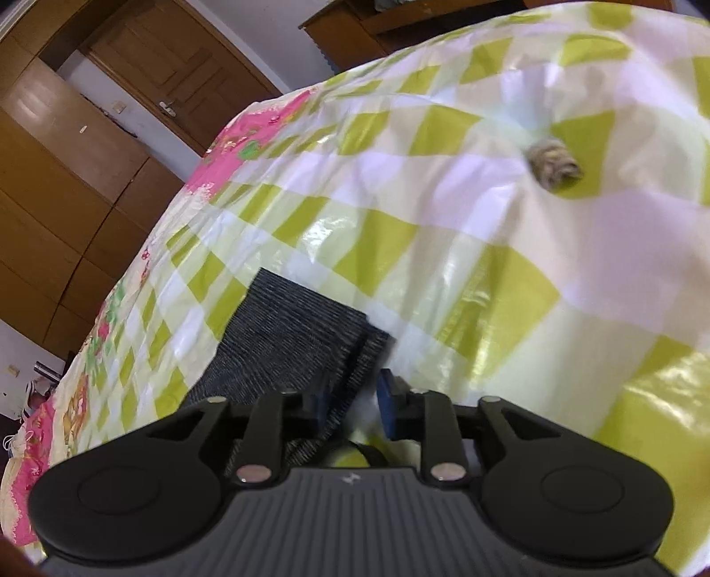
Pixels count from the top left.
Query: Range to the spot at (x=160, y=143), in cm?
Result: 215.1 cm
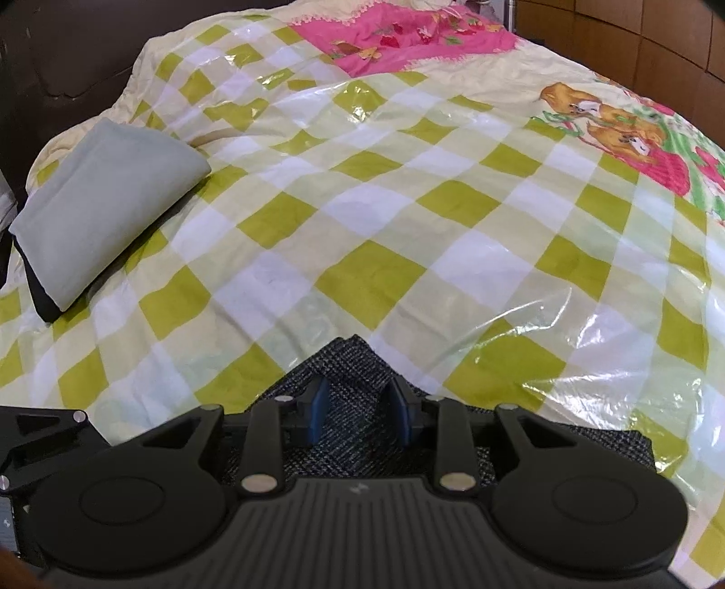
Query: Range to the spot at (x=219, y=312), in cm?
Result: 23.1 cm
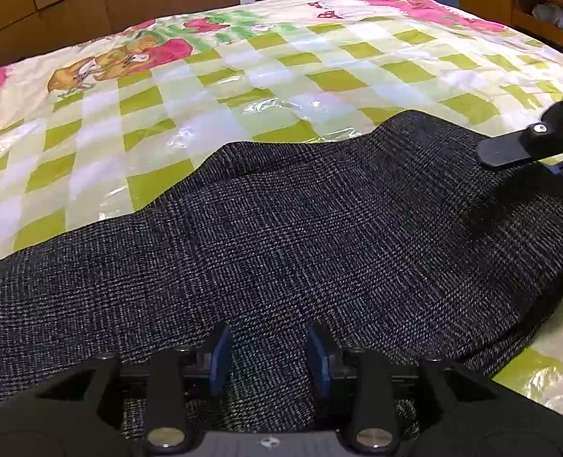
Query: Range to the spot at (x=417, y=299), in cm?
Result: 17.1 cm
